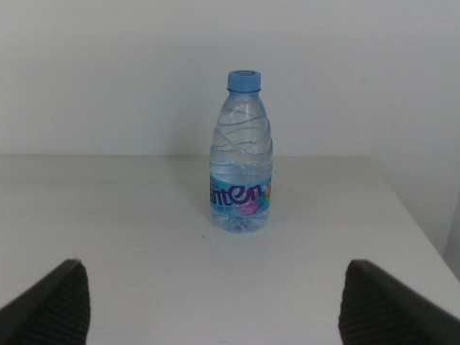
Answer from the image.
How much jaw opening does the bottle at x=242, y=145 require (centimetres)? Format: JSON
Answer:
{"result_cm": 6.2}
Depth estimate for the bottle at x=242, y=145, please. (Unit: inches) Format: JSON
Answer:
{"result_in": 16.7}
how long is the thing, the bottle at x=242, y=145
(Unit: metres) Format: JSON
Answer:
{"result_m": 0.166}
